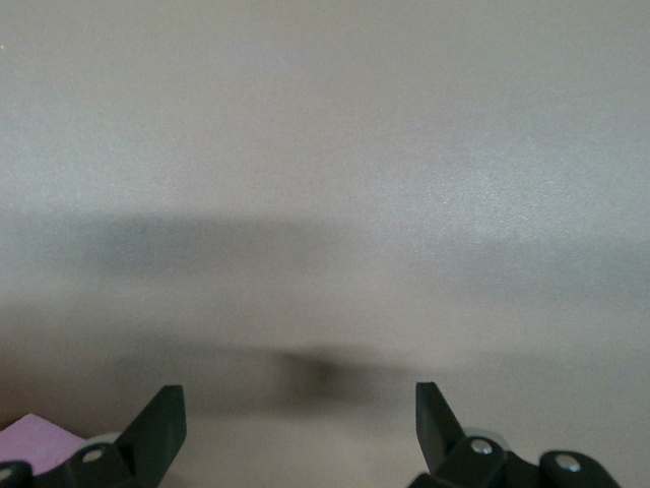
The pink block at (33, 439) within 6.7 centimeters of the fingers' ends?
No

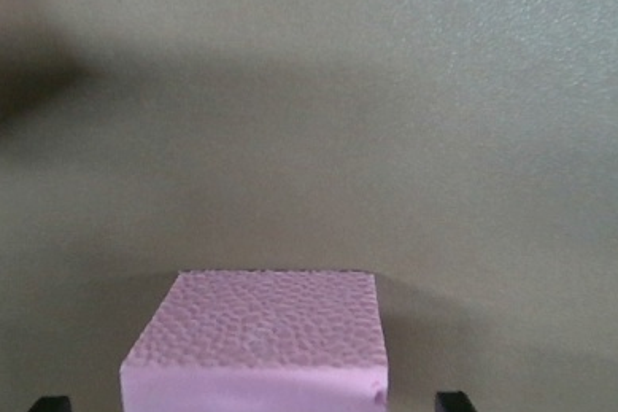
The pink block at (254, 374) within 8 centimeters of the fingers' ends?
Yes

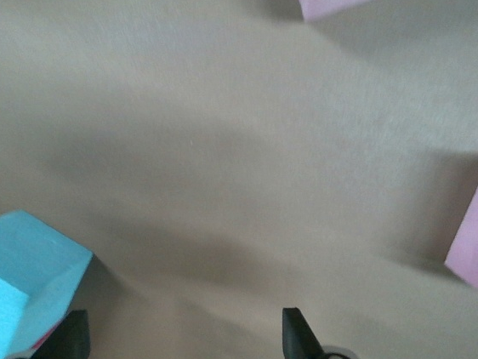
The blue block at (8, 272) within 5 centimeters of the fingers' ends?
No

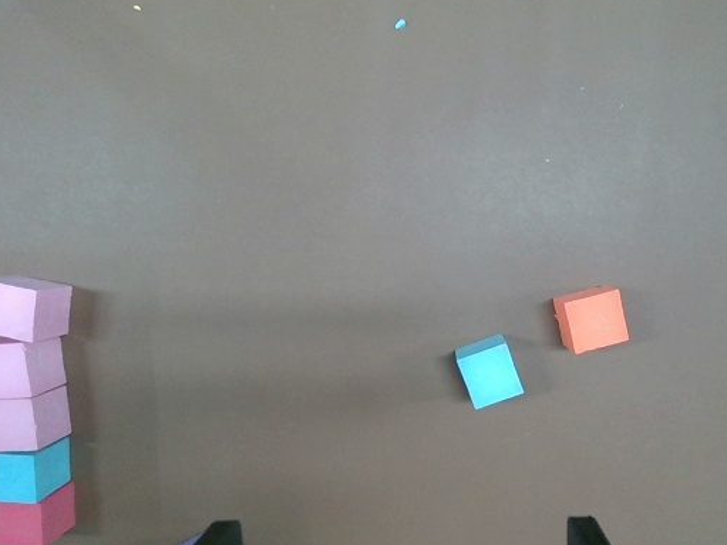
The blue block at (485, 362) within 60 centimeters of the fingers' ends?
Yes

